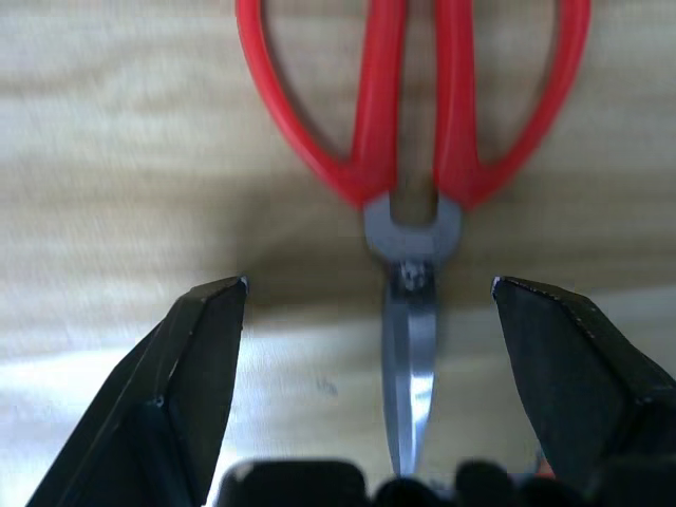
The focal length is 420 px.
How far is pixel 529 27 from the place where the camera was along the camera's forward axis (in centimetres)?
10.7

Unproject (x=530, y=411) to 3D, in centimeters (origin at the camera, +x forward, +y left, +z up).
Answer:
(8.7, -4.1, -3.3)

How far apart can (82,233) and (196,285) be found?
0.099ft

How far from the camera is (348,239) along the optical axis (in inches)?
4.29

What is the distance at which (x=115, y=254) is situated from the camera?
103 mm

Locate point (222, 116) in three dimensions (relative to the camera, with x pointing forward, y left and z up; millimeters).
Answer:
(102, 28, 34)

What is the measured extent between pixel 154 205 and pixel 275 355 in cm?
5.0

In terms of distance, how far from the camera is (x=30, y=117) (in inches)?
3.82

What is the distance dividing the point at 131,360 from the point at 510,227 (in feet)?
0.32

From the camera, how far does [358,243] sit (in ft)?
0.36

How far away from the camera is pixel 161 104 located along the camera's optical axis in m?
0.10

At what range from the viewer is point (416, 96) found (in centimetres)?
10.6

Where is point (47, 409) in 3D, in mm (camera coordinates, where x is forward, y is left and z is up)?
(107, 76, -40)

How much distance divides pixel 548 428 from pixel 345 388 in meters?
0.05

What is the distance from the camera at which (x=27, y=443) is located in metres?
0.11

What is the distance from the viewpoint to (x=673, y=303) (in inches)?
4.95

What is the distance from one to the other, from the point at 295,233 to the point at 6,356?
79mm
